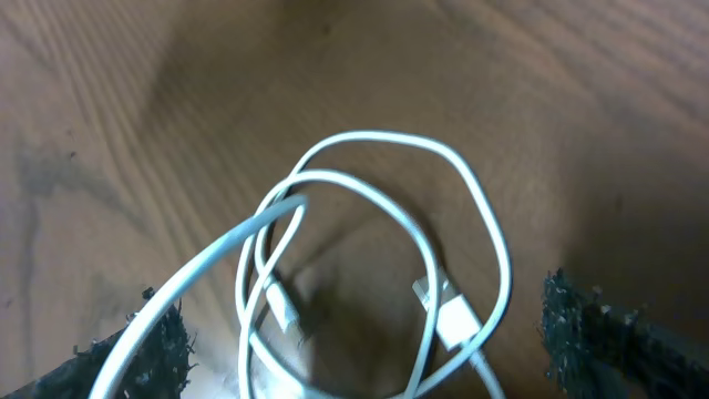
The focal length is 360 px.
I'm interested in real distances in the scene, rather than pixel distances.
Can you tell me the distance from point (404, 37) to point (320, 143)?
7.2 centimetres

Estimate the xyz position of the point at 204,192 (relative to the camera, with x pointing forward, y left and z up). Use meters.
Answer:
(0.171, 0.070, 0.003)

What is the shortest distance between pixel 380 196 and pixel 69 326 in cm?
14.9

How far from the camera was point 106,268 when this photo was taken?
0.166 m

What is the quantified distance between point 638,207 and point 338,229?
114 millimetres

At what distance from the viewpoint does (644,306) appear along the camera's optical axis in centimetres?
12.0

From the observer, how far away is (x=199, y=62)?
0.672 feet

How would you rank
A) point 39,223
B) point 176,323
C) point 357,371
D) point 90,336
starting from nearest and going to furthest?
point 176,323
point 357,371
point 90,336
point 39,223

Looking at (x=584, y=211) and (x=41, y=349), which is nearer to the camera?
(x=584, y=211)

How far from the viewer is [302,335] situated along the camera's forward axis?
13.8 centimetres

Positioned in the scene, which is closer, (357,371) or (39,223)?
(357,371)

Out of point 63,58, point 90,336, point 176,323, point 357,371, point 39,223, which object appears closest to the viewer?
point 176,323

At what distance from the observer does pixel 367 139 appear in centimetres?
16.5

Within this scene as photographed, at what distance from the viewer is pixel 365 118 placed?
0.556 ft

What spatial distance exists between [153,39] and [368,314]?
0.691ft

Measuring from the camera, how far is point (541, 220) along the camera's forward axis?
0.137 m

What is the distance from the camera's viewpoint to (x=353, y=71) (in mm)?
181

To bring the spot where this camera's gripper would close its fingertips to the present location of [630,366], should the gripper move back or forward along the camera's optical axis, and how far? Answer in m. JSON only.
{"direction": "back", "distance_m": 0.030}

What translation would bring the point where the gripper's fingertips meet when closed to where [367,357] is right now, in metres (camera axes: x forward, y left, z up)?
(0.036, -0.006, -0.023)

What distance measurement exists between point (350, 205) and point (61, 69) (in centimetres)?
21.7

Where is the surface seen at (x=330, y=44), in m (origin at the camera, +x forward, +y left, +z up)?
(0.191, 0.011, 0.081)

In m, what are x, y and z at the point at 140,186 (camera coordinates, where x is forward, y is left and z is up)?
(0.180, 0.106, 0.006)

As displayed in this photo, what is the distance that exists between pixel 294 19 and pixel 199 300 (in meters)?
0.157

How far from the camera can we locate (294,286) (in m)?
0.146

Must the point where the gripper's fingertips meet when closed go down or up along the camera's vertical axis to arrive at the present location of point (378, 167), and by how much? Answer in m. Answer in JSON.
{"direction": "up", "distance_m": 0.048}

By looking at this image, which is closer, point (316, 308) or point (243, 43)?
point (316, 308)

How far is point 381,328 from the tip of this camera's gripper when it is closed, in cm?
4.3
